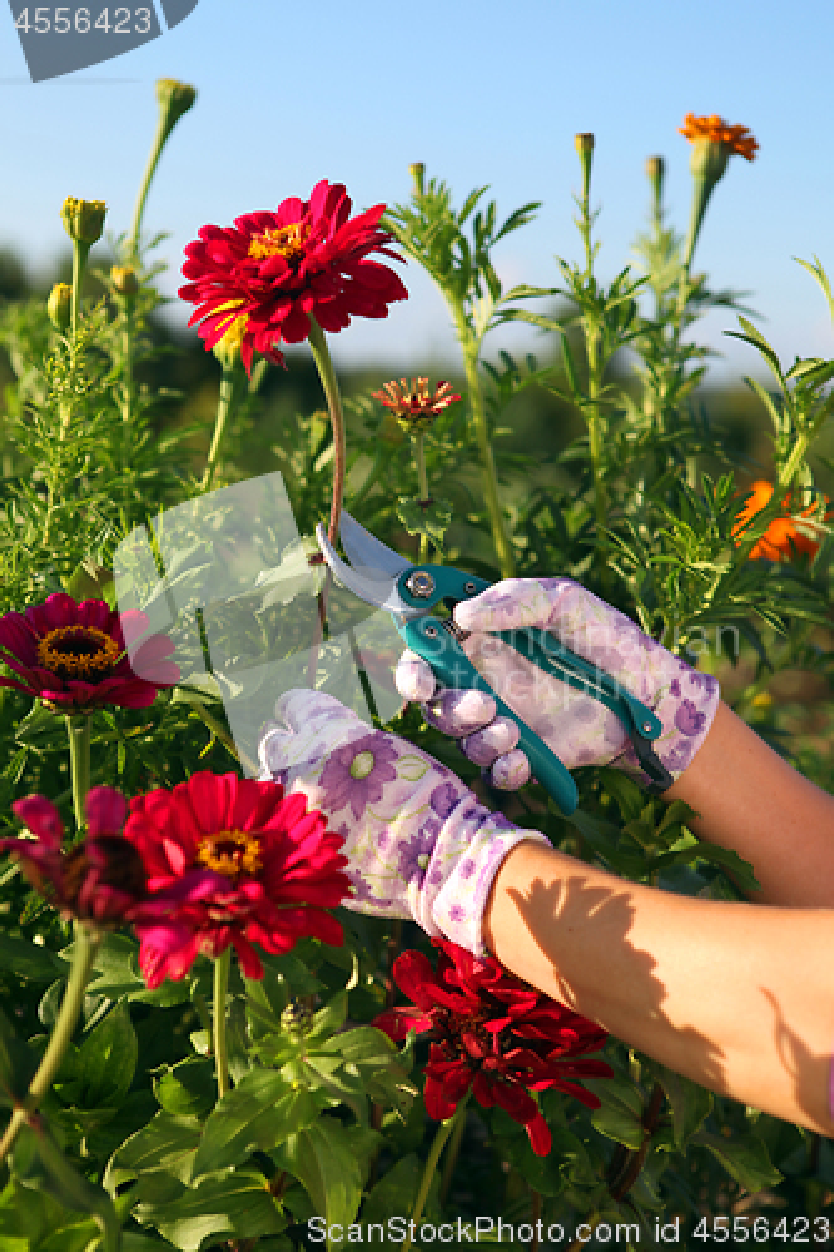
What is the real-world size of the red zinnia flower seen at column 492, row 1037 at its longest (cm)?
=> 9.5 centimeters or so.
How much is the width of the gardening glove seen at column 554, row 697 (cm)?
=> Around 9.6 centimeters across.
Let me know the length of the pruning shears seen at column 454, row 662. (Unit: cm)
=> I'd put the pruning shears seen at column 454, row 662 at 19.7 centimeters.
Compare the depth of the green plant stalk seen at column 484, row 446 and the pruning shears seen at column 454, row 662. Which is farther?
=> The green plant stalk is more distant.
